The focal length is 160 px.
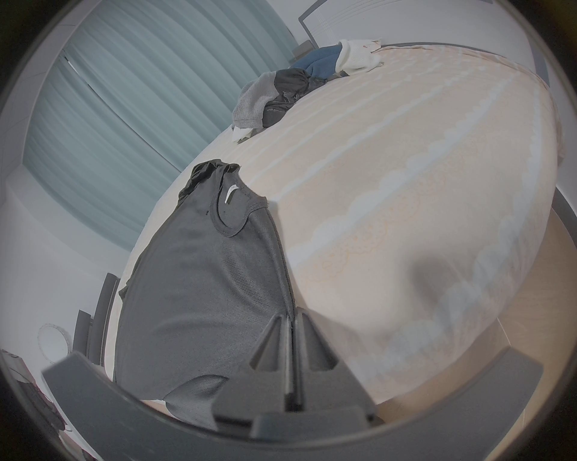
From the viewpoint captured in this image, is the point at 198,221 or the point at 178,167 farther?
the point at 178,167

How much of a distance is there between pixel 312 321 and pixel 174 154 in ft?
5.978

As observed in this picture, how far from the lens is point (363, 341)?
0.063 meters

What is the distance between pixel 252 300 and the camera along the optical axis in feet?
0.344

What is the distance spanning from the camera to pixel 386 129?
127mm

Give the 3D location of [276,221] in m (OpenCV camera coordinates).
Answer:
(-0.010, -0.008, 0.139)

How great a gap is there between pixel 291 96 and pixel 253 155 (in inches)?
10.66

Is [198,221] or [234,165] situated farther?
[234,165]

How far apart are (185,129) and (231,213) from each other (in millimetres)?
1603

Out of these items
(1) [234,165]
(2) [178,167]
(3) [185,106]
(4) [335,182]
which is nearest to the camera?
(4) [335,182]

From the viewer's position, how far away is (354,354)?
62 mm

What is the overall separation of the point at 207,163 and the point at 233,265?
324 mm

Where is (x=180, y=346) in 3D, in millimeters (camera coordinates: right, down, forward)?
(-105, 113, 110)

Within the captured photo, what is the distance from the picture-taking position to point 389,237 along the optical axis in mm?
80

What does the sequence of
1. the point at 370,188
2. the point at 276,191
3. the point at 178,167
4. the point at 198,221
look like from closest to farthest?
the point at 370,188, the point at 276,191, the point at 198,221, the point at 178,167

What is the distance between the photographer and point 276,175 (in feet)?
0.619

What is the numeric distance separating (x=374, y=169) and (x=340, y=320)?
4.42 inches

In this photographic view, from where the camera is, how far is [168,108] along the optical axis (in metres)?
0.945

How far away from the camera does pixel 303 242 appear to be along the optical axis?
112 mm

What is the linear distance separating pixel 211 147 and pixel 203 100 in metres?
0.772

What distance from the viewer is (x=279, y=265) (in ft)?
0.348

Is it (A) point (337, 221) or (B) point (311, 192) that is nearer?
(A) point (337, 221)

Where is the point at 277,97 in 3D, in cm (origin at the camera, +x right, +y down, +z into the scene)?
(-3.0, -36.9, 35.0)
